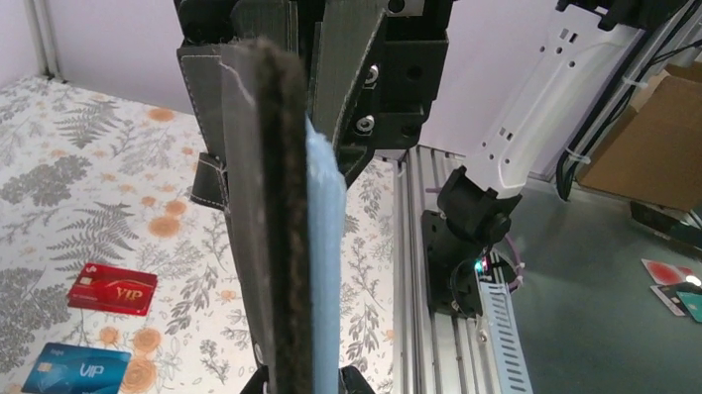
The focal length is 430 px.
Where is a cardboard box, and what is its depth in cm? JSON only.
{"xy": [653, 165], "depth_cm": 78.6}
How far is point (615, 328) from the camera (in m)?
0.58
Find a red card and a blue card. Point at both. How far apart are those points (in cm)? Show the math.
Red card: pixel (111, 289), depth ≈ 48.8 cm
Blue card: pixel (78, 371), depth ≈ 41.6 cm
Offset in the image plane ≈ 7.2 cm
Depth offset = 48.8 - 41.6 = 7.2 cm
Distance = sqrt(offset in the image plane^2 + depth offset^2) = sqrt(7.2^2 + 7.2^2) = 10.2 cm
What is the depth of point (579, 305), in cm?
60.5
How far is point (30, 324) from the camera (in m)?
0.44
